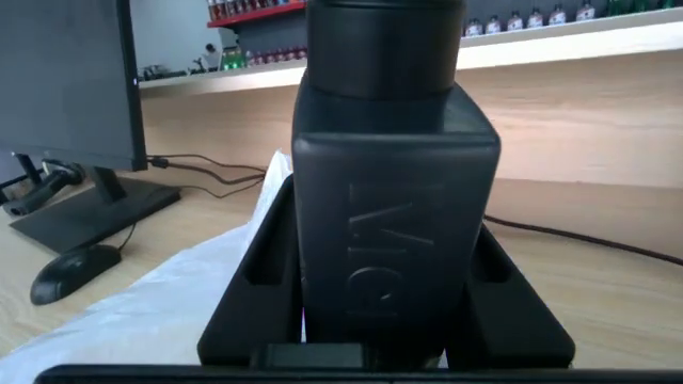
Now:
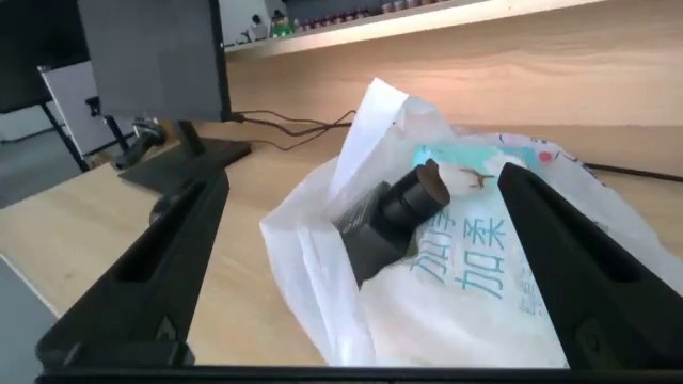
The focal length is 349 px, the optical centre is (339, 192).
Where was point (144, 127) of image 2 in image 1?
[56, 164]
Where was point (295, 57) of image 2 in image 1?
[230, 96]
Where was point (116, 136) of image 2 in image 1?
[27, 170]
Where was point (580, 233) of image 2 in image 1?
on the gripper
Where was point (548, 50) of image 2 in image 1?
[494, 104]
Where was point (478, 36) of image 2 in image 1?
hidden
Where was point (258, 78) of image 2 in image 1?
[192, 116]
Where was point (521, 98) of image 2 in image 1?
hidden
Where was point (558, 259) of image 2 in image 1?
on the gripper
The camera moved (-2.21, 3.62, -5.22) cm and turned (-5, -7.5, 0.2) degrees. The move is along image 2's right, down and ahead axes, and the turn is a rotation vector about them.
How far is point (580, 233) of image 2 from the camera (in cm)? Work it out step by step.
Same point in image 1: it moves with the camera, so can't triangulate
Estimated depth ≈ 9.0 cm
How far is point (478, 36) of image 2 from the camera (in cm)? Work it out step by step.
Same point in image 1: hidden, so can't triangulate
Estimated depth ≈ 47.0 cm
